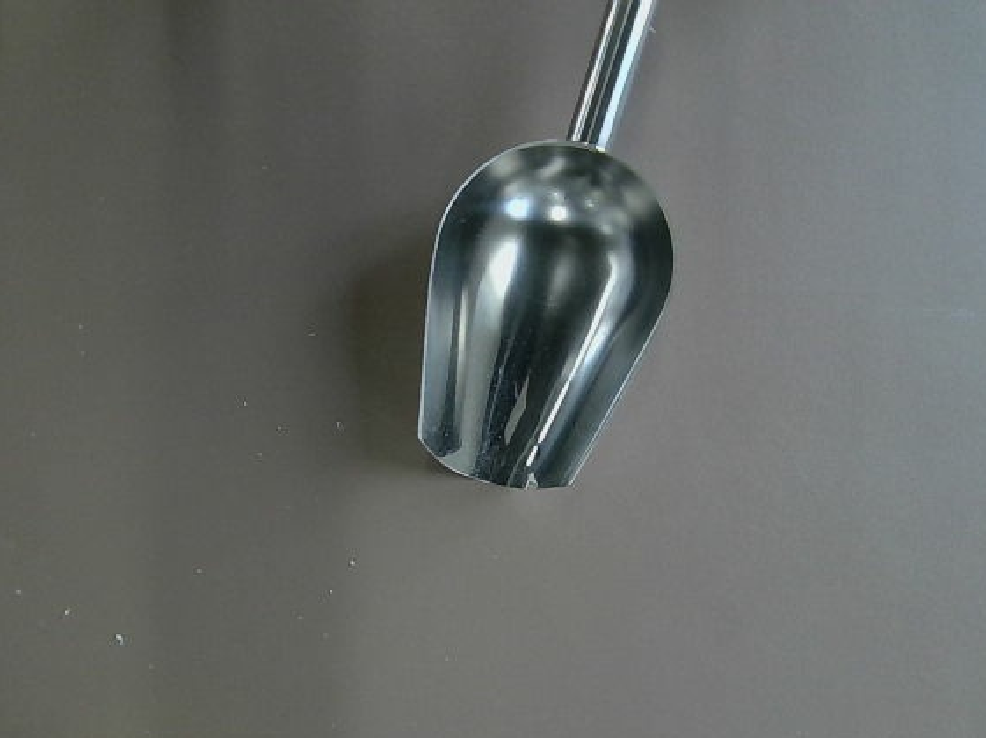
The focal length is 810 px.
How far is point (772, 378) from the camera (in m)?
0.372
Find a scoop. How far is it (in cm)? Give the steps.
Pixel: (543, 352)
Edges: (437, 231), (672, 252)
Apparent size = sqrt((672 - 437)^2 + (252 - 231)^2) = 236 px
True size: about 9.6 cm
Depth = focal length * true size / apparent size = 810 * 9.6 / 236 = 32.9 cm
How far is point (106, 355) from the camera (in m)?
0.373
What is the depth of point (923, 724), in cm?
37.7
